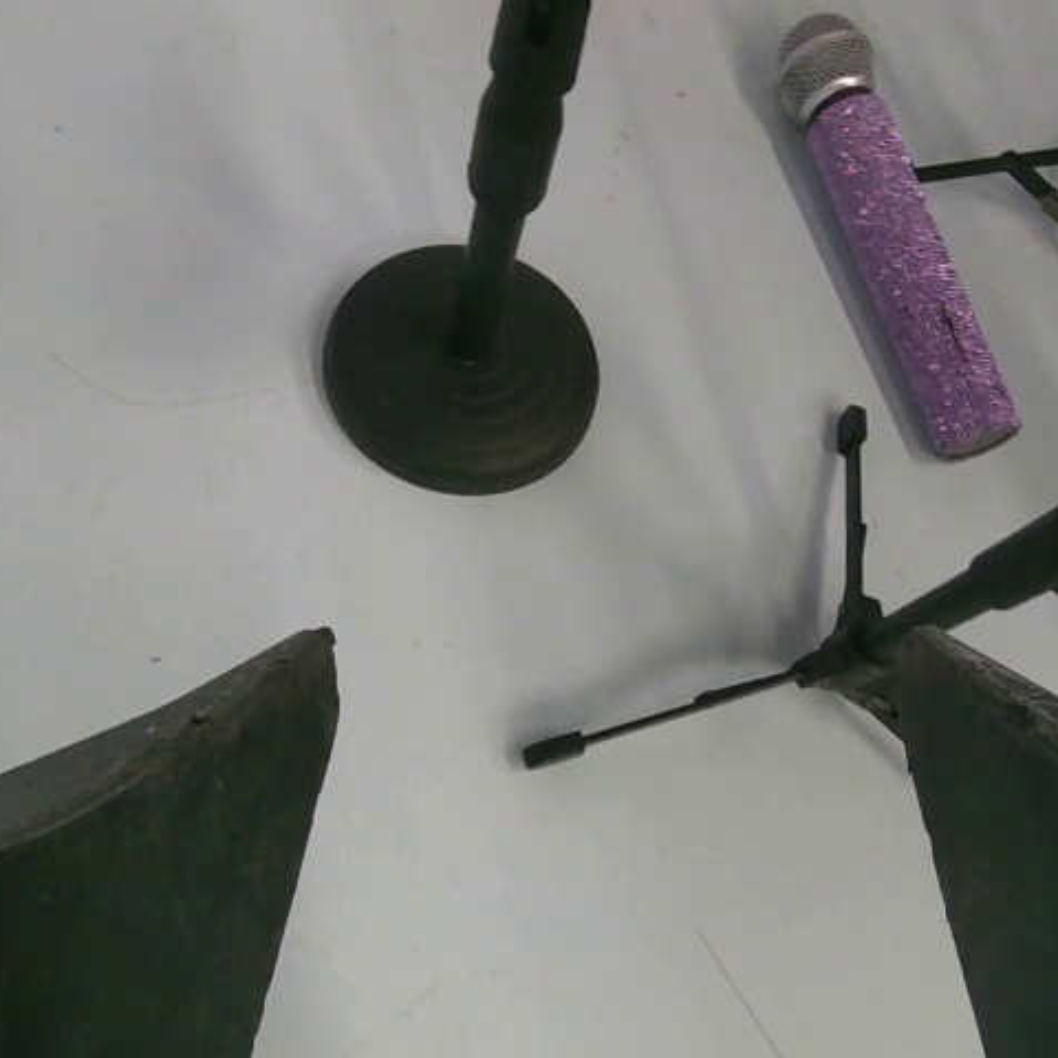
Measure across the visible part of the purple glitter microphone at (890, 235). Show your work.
Actual span ~ 3.8 cm
Edge pixels: (854, 250), (932, 219)
Span in the image = sqrt((932 - 854)**2 + (250 - 219)**2) = 84 px
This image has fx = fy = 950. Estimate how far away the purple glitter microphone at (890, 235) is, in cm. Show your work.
Depth = focal length * actual span / span in the image = 950 * 3.8 / 84 = 43.0 cm
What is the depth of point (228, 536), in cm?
33.8
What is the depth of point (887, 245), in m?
0.442
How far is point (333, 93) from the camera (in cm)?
42.6
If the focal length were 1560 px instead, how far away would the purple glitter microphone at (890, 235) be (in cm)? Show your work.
Depth = focal length * actual span / span in the image = 1560 * 3.8 / 84 = 70.6 cm
